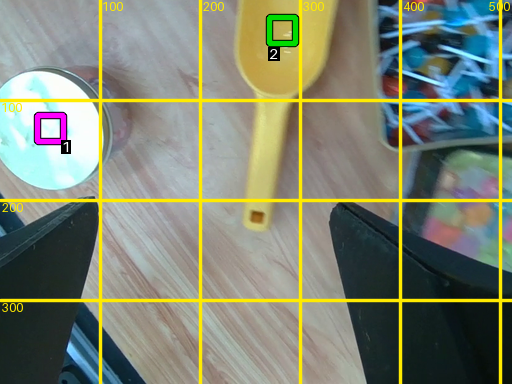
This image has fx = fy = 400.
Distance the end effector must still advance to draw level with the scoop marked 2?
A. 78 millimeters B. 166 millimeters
B
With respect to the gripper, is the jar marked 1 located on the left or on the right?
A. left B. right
A
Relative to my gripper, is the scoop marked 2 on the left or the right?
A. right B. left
A
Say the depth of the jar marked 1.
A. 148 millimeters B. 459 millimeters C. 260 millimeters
C
